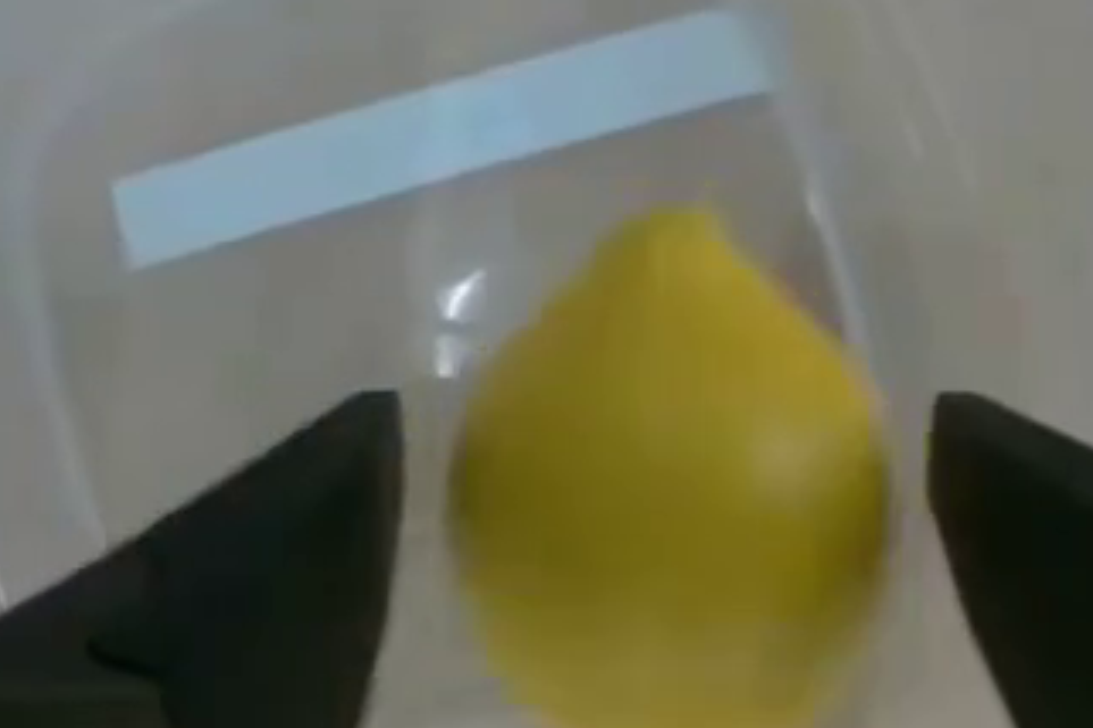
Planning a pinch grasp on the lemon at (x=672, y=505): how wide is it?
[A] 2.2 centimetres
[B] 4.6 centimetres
B
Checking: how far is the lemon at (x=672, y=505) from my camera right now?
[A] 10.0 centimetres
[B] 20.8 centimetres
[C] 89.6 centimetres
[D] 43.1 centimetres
A
